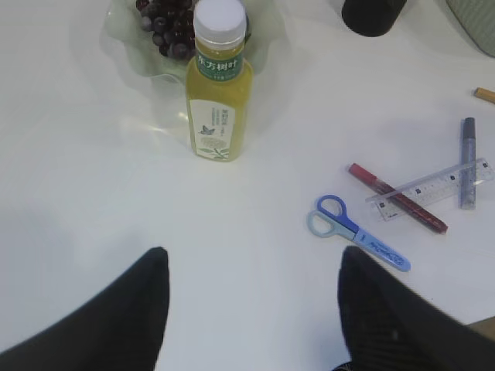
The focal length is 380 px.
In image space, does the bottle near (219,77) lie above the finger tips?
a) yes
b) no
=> a
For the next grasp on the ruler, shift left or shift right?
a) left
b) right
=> b
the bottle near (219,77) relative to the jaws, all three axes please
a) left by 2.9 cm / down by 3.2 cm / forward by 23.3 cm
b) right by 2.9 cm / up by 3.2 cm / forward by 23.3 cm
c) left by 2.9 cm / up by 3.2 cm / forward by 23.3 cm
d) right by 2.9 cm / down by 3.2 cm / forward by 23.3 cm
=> c
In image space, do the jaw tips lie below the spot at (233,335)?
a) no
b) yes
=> a
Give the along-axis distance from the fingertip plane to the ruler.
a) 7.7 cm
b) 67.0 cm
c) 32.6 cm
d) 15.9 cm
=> c
